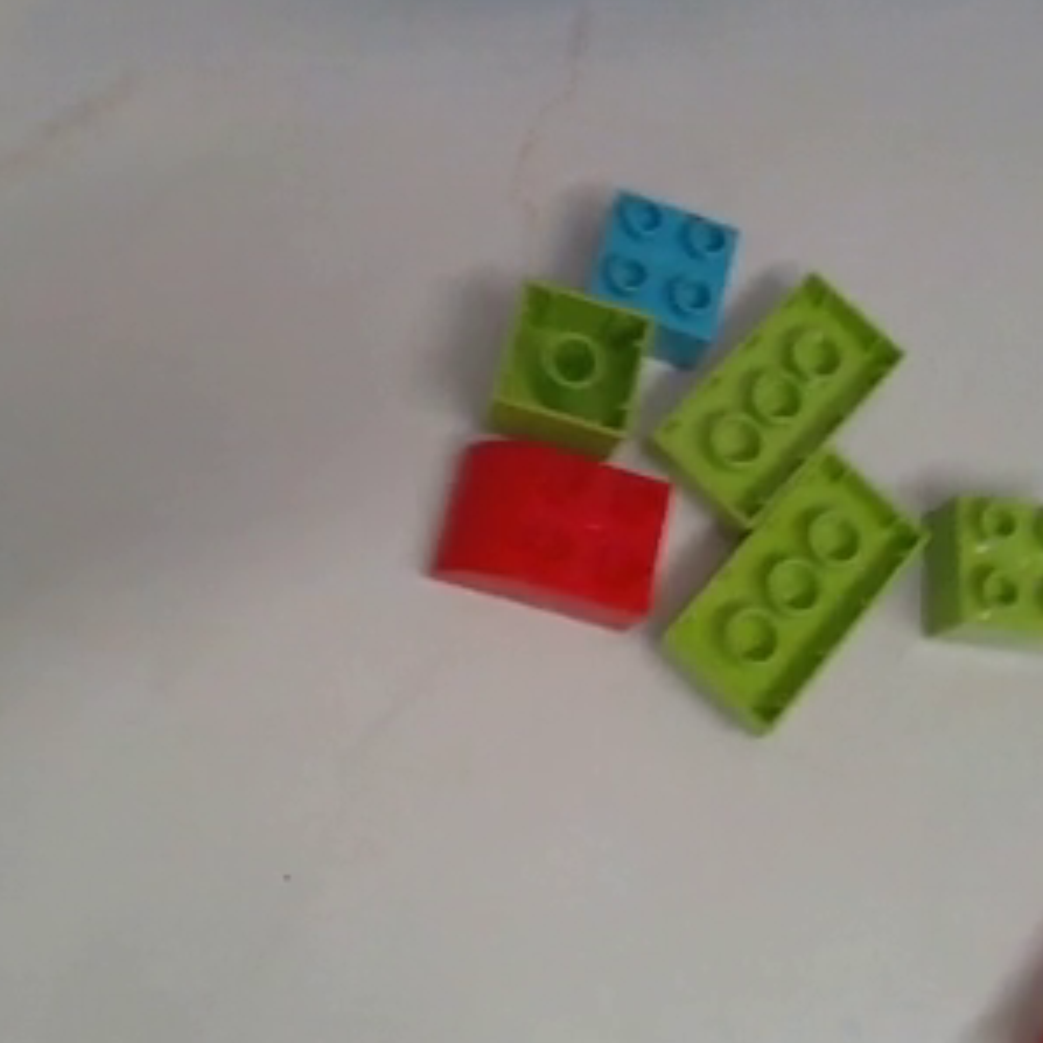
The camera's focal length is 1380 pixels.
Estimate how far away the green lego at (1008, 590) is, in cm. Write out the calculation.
Actual size ≈ 3.3 cm
Opposite edges: (1008, 498), (1008, 645)
Size in the image = 645 - 498 = 147 px
Distance = focal length * actual size / size in the image = 1380 * 3.3 / 147 = 31.0 cm
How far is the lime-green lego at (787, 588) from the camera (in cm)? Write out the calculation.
Actual size ≈ 3.1 cm
Opposite edges: (740, 548), (844, 636)
Size in the image = sqrt((844 - 740)^2 + (636 - 548)^2) = 136 px
Distance = focal length * actual size / size in the image = 1380 * 3.1 / 136 = 31.5 cm
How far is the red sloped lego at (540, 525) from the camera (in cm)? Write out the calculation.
Actual size ≈ 4.6 cm
Opposite edges: (453, 501), (656, 557)
Size in the image = sqrt((656 - 453)^2 + (557 - 501)^2) = 211 px
Distance = focal length * actual size / size in the image = 1380 * 4.6 / 211 = 30.1 cm
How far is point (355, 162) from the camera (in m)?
0.346
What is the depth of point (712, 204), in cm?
35.8
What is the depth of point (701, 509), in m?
0.324
